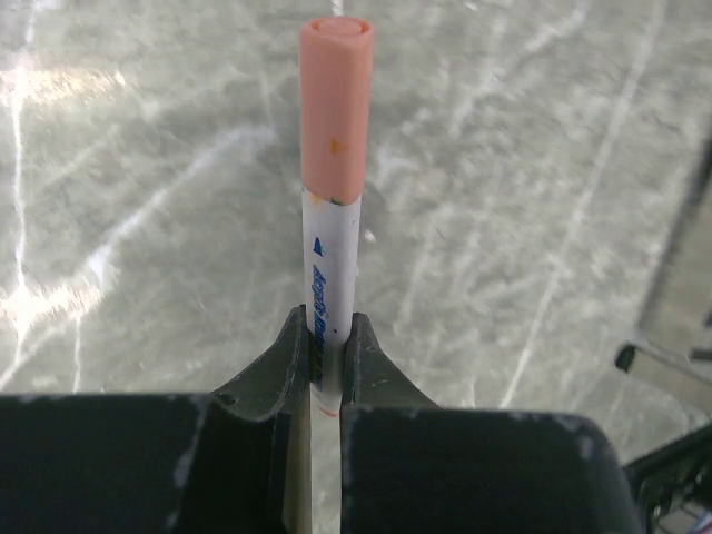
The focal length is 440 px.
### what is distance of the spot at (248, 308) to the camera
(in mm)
About 208 mm.

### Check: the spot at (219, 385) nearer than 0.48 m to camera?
yes

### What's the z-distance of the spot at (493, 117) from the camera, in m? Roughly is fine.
Roughly 0.23 m.

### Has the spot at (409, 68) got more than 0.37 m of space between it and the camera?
no

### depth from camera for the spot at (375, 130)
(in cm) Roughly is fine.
21 cm.

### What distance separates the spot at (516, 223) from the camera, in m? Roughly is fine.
Roughly 0.26 m.

